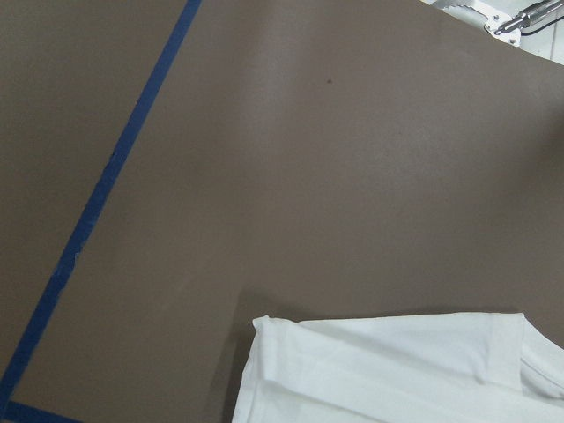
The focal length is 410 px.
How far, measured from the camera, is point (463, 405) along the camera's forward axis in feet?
0.946

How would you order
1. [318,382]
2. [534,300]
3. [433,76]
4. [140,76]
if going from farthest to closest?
[433,76] → [534,300] → [140,76] → [318,382]

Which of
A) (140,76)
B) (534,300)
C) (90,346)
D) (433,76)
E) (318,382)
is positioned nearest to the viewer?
(90,346)

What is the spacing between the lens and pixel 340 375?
0.274 meters

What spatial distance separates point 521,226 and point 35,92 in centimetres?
37.6

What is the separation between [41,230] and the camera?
0.253 m

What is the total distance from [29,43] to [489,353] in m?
0.393

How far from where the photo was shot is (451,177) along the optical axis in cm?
33.1

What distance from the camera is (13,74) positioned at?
0.270m

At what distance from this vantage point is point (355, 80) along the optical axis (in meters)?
0.331

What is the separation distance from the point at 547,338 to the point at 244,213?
0.834ft

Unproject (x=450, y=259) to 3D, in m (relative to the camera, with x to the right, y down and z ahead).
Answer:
(0.129, 0.035, 0.314)

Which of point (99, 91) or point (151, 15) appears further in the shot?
point (151, 15)

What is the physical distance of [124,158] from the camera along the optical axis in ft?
0.903

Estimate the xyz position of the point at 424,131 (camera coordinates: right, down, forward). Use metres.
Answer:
(0.116, -0.067, 0.335)

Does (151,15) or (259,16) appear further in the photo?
(259,16)

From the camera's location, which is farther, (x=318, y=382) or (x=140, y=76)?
(x=140, y=76)

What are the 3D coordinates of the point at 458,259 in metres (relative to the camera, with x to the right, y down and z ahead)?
(0.135, 0.035, 0.315)

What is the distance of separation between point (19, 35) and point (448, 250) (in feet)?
1.124

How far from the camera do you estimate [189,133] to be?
0.948ft

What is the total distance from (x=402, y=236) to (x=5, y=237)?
265 millimetres

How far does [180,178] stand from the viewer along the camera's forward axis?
0.920ft

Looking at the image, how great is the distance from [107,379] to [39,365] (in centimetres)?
3.9
